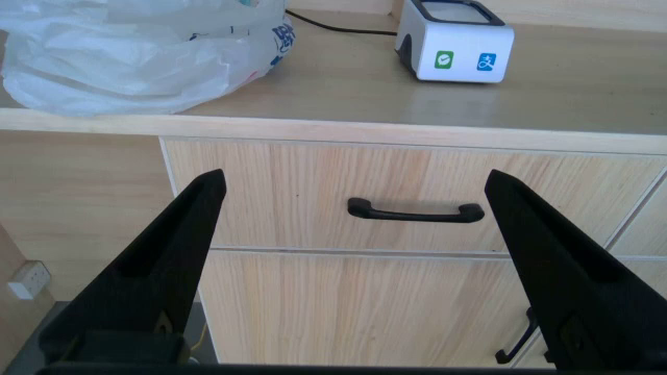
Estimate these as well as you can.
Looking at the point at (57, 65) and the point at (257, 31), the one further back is the point at (257, 31).
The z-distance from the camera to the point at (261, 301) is 0.407 m.
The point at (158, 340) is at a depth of 0.065 m.
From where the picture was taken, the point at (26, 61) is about 0.220 m away.
